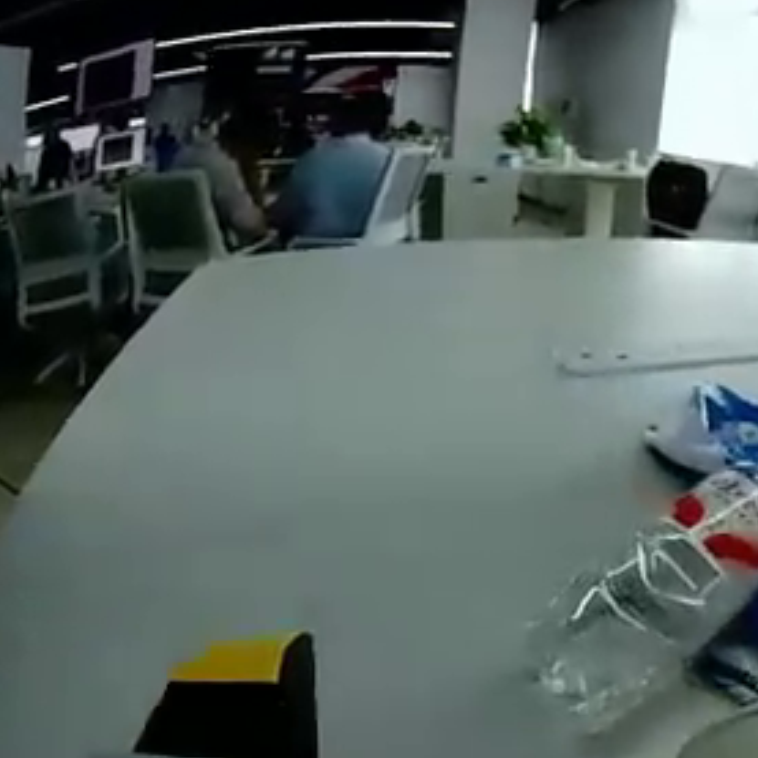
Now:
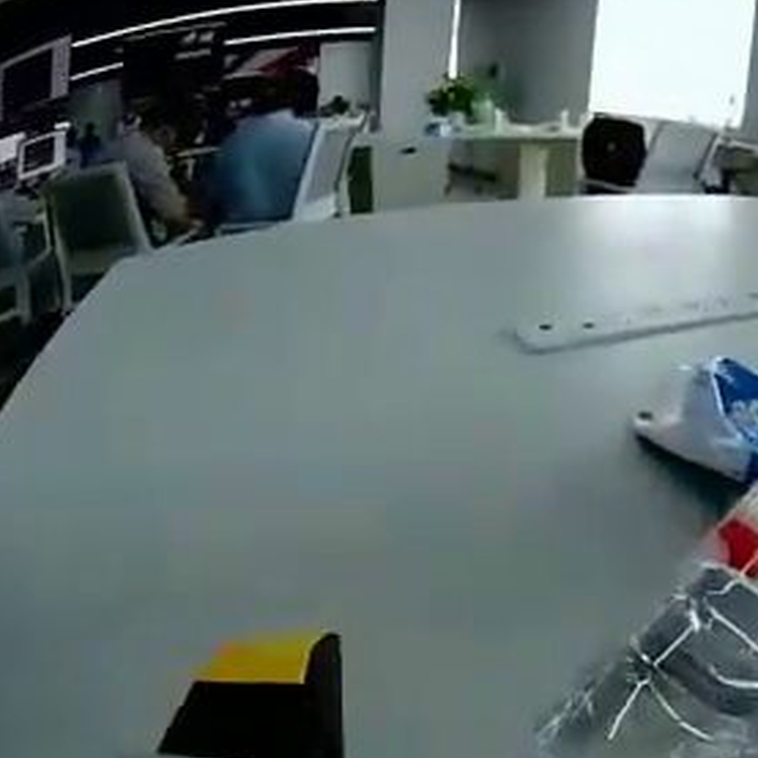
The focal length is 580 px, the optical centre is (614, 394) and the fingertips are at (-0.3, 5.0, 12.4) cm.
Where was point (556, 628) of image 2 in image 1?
[554, 574]
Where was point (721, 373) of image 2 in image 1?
[713, 396]
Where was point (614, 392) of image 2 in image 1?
[633, 411]
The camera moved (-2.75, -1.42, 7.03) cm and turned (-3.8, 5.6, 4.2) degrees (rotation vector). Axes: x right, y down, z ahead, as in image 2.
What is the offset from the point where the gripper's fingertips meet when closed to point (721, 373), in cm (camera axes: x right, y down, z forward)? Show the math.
In image 1: (713, 396)
Lens distortion: small
Without the rotation = (713, 396) rotated by (3.8, -5.6, -4.2) degrees = (654, 353)
Disparity in x = 654 - 721 = -67 px
Pixels from centre = 654 - 614 = 40 px
Depth = (focal length * move right - pixels from centre * move ahead) / disparity = (580 * (-2.75) - 40 * 7.03) / (-67) = (-1595 - 281.2) / (-67) = -1876.2 / (-67) = 28.0 cm
Right of the camera = (x - centre x) * depth / focal length = (721 - 614) * 28.0 / 580 = 5.2 cm
Down from the camera = (y - centre y) * depth / focal length = (373 - 394) * 28.0 / 580 = -1.0 cm
Offset = (right, down, depth) - fingertips = (5.2, -1.0, 28.0) - (-0.3, 5.0, 12.4) = (5.5, -6.0, 15.6) cm
Between the fingers? no
